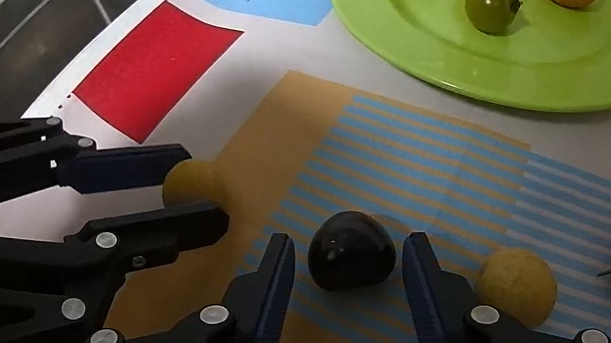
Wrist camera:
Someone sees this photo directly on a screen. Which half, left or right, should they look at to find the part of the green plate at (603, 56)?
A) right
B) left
A
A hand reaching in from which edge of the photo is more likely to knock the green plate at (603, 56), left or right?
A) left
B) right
B
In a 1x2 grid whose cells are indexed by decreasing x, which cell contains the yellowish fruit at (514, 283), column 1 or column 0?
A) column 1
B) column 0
B
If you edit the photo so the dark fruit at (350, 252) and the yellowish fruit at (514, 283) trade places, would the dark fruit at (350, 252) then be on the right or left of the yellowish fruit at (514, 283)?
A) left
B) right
B
